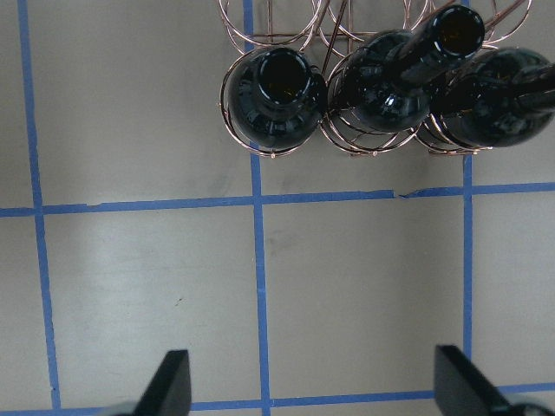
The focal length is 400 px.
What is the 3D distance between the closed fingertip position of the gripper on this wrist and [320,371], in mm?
337

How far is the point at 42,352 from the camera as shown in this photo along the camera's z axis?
461 mm

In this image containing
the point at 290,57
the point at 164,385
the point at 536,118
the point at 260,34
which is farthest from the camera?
the point at 260,34

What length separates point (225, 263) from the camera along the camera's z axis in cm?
45.5

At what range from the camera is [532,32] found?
1.439ft

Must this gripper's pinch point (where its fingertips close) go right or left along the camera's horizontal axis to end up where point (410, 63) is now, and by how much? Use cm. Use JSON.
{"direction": "right", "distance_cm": 6.1}

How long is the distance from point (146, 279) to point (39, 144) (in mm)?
190

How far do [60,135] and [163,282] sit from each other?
0.649 feet

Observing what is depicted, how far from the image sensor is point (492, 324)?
465mm

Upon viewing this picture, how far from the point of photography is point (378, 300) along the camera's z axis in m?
0.46

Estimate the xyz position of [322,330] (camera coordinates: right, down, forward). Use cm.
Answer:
(4.6, 14.5, 46.3)

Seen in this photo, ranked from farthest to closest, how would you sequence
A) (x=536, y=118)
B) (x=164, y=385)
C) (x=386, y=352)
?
(x=386, y=352), (x=536, y=118), (x=164, y=385)

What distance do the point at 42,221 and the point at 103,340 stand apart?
0.497ft

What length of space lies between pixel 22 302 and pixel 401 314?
17.15 inches

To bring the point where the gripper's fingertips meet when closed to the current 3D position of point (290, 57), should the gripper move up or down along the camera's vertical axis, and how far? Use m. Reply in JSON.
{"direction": "up", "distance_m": 0.130}

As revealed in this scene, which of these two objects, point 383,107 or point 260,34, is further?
point 260,34

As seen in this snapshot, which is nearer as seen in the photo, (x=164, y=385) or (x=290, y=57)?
(x=164, y=385)

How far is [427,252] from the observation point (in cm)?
45.7

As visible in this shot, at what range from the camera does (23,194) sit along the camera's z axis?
0.45 meters

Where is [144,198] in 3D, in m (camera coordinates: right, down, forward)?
(-0.154, -0.007, 0.447)

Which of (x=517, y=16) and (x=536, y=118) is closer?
(x=536, y=118)

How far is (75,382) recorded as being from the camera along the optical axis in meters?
0.46

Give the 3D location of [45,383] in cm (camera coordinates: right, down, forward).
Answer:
(-27.6, 20.8, 46.4)

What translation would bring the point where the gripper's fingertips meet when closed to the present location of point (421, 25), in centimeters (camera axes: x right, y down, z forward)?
(6.1, -15.3, 4.7)

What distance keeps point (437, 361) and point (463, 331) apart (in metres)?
0.37

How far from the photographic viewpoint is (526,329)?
46.6 cm

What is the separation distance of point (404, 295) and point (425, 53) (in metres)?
0.32
